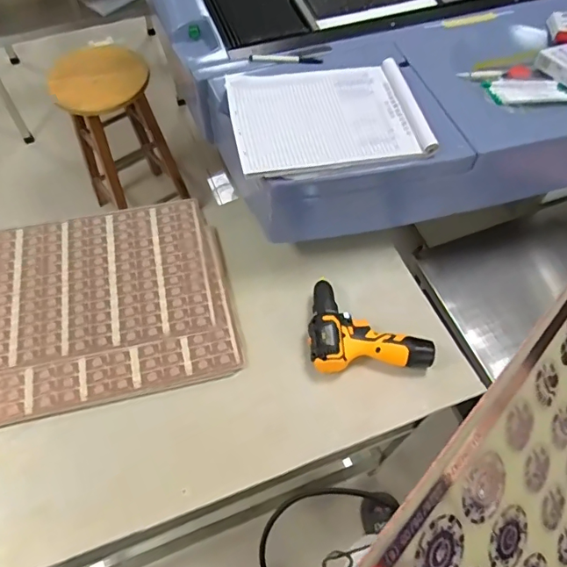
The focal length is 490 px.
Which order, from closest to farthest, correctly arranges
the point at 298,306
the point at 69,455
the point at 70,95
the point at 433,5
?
the point at 69,455
the point at 298,306
the point at 433,5
the point at 70,95

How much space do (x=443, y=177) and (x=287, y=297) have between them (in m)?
0.422

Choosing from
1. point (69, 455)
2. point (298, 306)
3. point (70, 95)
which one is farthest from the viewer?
point (70, 95)

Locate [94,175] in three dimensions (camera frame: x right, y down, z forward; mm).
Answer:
(-667, -382, 1726)

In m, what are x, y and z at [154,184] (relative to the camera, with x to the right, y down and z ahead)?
(-0.520, -0.397, 1.968)

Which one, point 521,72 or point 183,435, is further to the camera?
point 521,72

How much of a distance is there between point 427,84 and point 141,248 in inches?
23.40

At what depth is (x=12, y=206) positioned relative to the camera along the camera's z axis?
190.4 cm

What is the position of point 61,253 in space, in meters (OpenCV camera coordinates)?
(-0.418, -0.057, 0.920)

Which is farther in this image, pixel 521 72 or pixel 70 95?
pixel 70 95

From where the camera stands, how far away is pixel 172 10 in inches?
40.96

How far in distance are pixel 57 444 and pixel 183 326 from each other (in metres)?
0.263

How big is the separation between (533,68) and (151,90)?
156.7 centimetres

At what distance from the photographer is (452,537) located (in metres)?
0.112

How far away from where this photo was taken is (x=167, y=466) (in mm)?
763

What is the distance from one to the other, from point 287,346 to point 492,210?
2.033ft

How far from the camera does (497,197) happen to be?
1.117m

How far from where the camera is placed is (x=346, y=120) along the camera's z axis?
80.8 cm

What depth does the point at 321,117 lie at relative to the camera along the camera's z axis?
0.814 metres

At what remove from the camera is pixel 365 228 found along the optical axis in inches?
39.05

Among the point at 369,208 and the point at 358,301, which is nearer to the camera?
the point at 358,301

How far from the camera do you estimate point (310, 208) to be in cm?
94.6

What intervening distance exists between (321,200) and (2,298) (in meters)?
0.607
